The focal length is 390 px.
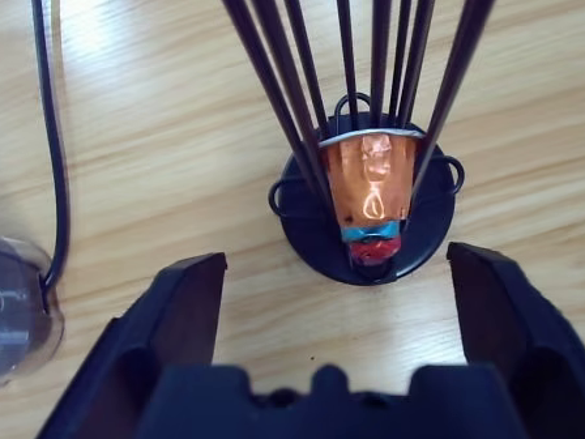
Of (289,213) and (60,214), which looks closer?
(289,213)

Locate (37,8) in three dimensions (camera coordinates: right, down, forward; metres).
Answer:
(-0.187, -0.154, 0.323)

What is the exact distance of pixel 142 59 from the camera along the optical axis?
30.3cm

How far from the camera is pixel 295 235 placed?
0.247m

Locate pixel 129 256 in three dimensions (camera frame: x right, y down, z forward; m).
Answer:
(-0.109, 0.026, 0.272)

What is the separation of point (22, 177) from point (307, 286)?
220mm

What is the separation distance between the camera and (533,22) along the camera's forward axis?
257mm

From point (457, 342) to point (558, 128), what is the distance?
149 millimetres

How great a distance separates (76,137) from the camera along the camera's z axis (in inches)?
11.78

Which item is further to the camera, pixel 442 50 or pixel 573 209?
pixel 442 50

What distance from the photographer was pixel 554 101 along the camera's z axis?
0.798ft

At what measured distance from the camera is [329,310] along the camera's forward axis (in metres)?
0.240

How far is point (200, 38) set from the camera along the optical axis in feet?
0.980

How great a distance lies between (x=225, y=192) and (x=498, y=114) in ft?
0.603

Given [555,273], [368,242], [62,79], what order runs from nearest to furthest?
[368,242] → [555,273] → [62,79]

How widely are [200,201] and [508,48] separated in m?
0.225

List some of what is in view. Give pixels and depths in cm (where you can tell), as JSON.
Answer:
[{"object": "orange capsule", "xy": [370, 184], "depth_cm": 13.4}, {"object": "black cable", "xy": [48, 111]}, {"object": "capsule rack", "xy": [367, 222], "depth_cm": 14.0}]

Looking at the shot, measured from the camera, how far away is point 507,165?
0.787ft
